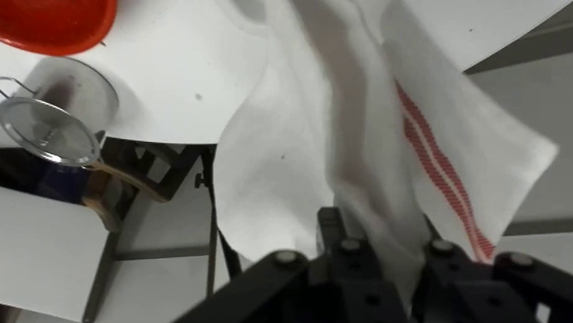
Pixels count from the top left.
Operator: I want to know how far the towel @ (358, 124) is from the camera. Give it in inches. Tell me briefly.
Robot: I'd say 6.0 inches.
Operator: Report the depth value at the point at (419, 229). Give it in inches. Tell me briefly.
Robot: Maybe 5.4 inches.
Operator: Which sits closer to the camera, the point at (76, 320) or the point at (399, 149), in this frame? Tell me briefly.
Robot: The point at (399, 149) sits closer.
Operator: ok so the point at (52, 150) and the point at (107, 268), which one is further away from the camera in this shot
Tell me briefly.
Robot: The point at (107, 268), I'd say.
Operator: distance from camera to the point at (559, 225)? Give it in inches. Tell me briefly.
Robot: Looks like 31.0 inches.
